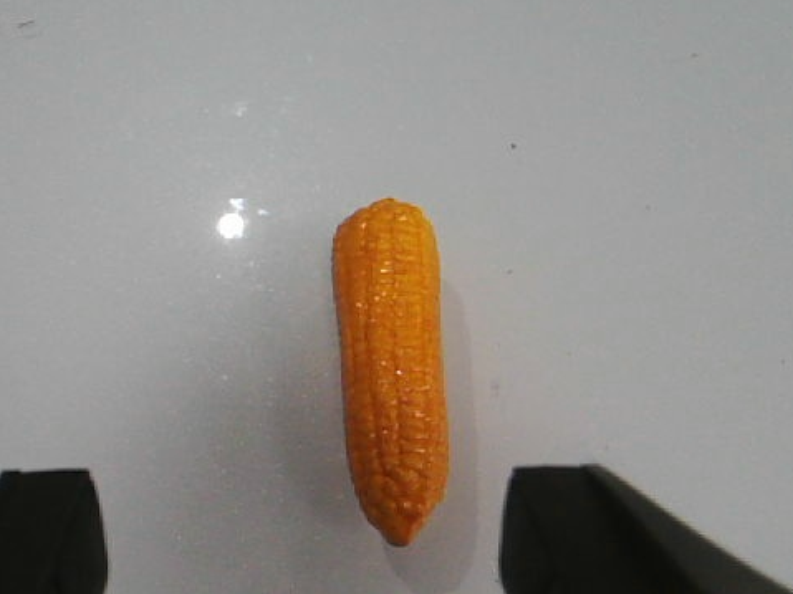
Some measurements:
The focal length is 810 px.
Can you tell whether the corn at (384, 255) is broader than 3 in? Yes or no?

No

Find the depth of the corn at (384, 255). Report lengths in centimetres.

31.7 cm

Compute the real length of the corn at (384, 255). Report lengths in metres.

0.133 m

